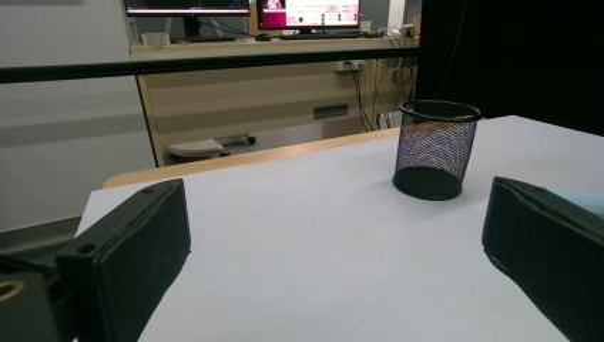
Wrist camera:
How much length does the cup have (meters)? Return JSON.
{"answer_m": 0.125}
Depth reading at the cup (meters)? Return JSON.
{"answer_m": 0.333}
